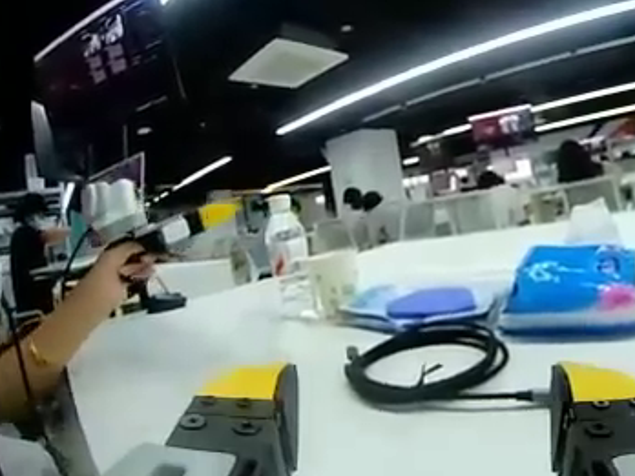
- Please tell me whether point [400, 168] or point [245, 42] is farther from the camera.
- point [400, 168]
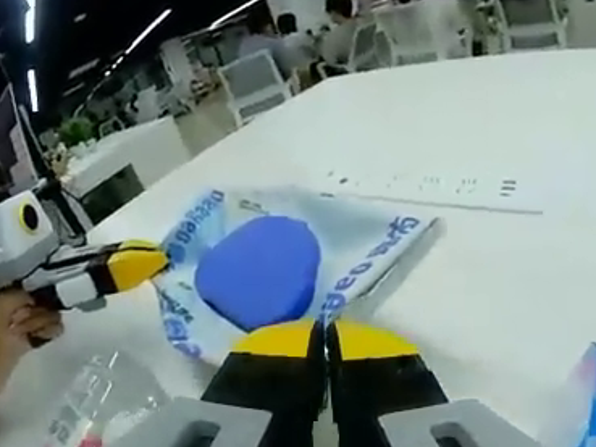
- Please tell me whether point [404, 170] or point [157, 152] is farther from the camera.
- point [157, 152]
